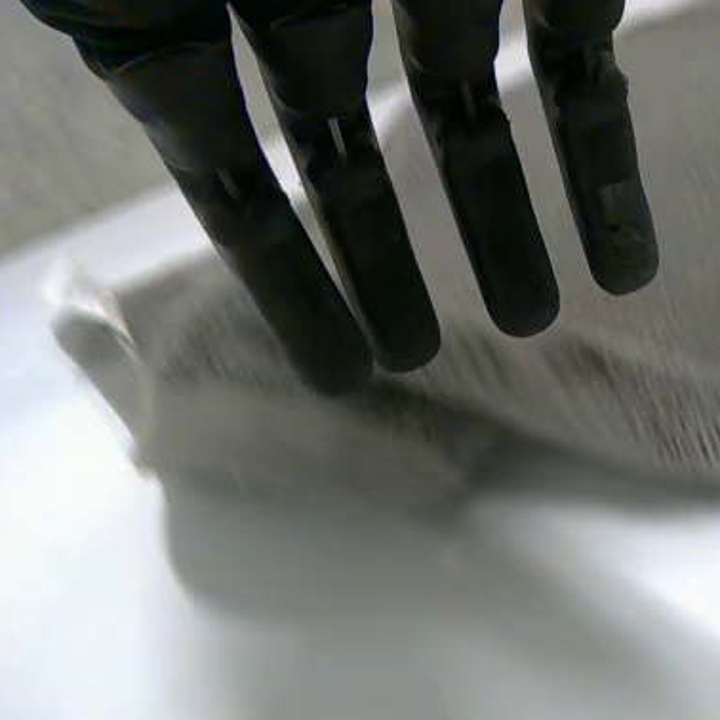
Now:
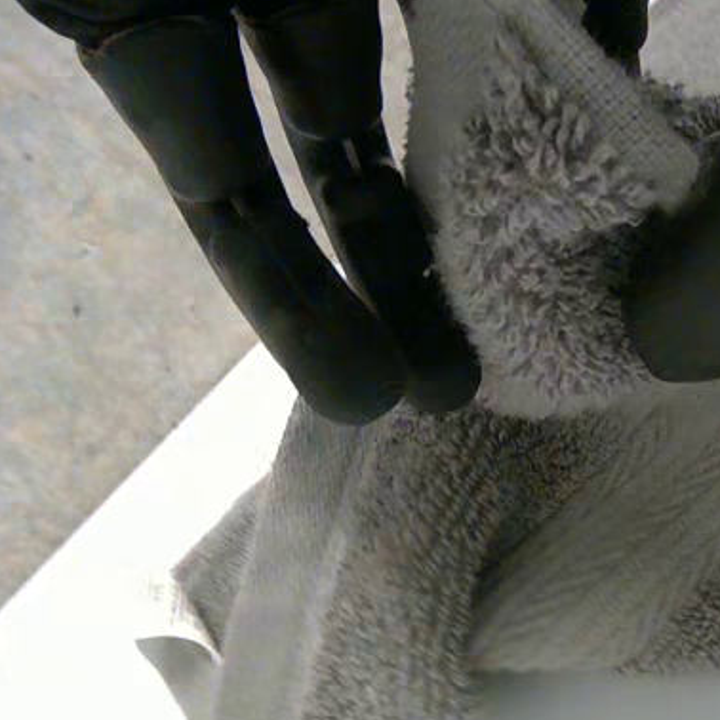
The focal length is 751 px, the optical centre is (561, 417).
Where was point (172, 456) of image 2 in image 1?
[105, 229]
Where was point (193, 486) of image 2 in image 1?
[120, 256]
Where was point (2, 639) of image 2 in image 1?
out of view
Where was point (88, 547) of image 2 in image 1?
[6, 275]
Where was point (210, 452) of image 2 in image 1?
[143, 235]
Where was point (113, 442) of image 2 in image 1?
[54, 199]
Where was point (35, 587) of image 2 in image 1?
out of view
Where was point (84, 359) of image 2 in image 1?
[54, 118]
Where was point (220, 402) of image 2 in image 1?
[162, 201]
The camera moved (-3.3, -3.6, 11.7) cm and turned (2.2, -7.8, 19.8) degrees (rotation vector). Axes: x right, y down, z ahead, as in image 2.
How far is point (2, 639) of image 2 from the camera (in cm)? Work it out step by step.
In image 1: out of view, so can't triangulate
Depth by eye ≈ 44.4 cm
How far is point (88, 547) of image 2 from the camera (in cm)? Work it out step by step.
In image 1: (6, 275)
Lens distortion: too large to triangulate
Depth by eye ≈ 47.6 cm
